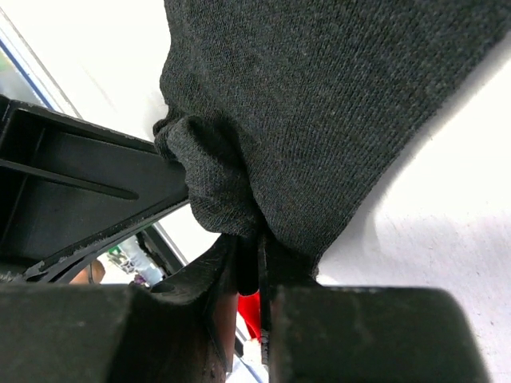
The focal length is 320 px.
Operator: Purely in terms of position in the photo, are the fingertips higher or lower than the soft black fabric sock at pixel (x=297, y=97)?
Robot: The fingertips are lower in the photo.
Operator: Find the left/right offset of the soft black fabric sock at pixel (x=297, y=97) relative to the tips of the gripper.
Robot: Something like 16 millimetres to the right.
